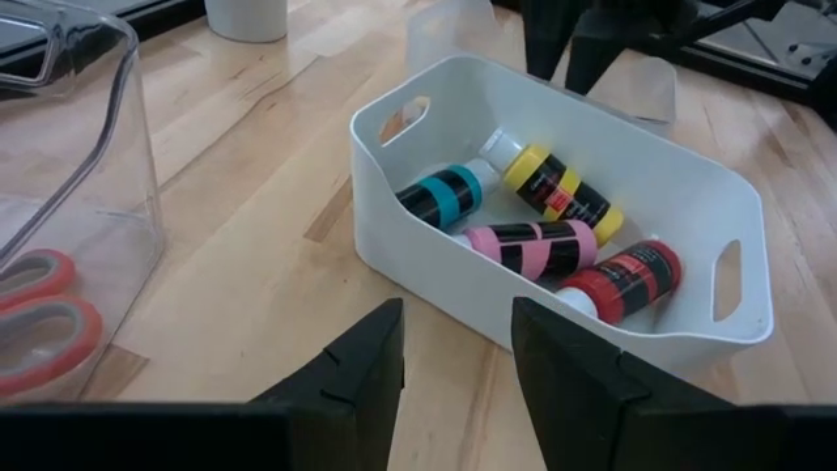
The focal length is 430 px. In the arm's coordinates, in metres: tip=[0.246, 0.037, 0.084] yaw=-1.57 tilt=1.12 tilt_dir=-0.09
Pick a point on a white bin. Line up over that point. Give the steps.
White bin: pixel (687, 200)
Going straight down, the gripper lands at: (402, 443)
Offset right in the image: about 0.158 m
Offset up in the image: about 0.128 m
Image right, in the arm's axes = (cos(yaw), sin(yaw)) = (cos(-1.57), sin(-1.57)) = (0.001, -1.000)
Image up, in the arm's axes = (-sin(yaw), cos(yaw)) = (1.000, 0.001)
Move = offset right * image right + offset up * image up = 0.158 * (0.001, -1.000) + 0.128 * (1.000, 0.001) = (0.128, -0.158) m
Goal = tip + move = (0.246, 0.037) + (0.128, -0.158) = (0.374, -0.121) m
Distance to move = sqrt(0.128^2 + (-0.158)^2) = 0.203 m
Already lined up (within 0.02 m)? 0.203 >= 0.02, so no
